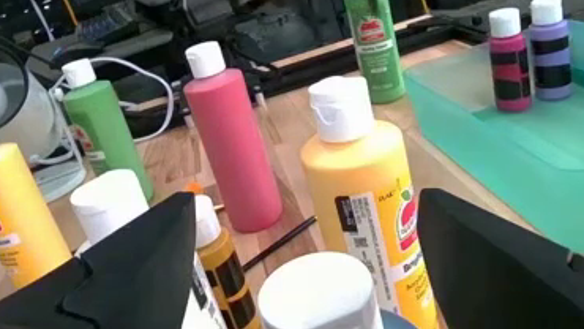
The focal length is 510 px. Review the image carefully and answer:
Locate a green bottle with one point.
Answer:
(374, 34)

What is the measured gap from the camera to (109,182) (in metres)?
0.203

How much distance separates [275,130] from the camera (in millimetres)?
642

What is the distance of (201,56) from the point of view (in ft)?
1.265

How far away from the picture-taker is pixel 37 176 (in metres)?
0.673

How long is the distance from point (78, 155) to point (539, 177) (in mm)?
565

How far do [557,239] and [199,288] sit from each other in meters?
0.242

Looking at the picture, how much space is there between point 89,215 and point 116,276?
13.7 centimetres

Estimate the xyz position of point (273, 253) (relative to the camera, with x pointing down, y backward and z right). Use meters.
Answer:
(0.070, -0.415, -0.015)

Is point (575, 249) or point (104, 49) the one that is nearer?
point (575, 249)

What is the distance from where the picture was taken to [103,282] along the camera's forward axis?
0.066 m

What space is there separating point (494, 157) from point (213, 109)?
0.694ft

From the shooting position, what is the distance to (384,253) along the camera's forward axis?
0.245 meters

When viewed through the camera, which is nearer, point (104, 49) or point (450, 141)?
point (450, 141)

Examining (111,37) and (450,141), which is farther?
(111,37)

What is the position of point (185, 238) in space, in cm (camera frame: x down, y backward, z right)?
(1.3, -9.4, -1.9)

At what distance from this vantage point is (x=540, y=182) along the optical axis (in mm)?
322

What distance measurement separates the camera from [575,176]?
30.7 centimetres
